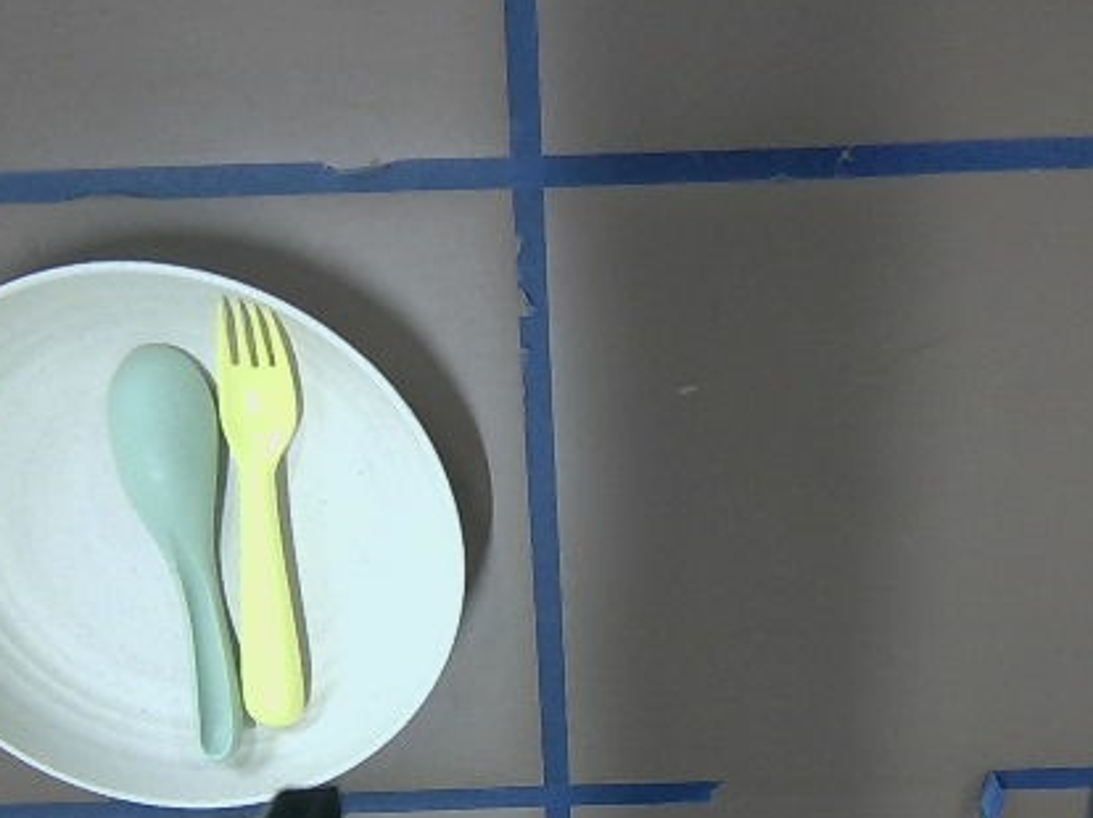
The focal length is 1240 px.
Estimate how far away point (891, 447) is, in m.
0.43
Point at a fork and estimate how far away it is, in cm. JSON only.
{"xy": [252, 346], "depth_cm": 39.7}
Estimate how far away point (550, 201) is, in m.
0.39
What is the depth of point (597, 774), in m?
0.48
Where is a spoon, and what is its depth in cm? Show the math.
Pixel: (165, 431)
Opposite edges: (151, 344), (211, 759)
Size in the image = sqrt((211 - 151)^2 + (759 - 344)^2) = 419 px
Physical size: about 15.0 cm
Depth = focal length * physical size / size in the image = 1240 * 15.0 / 419 = 44.4 cm
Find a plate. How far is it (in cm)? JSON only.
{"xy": [25, 584], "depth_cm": 44.2}
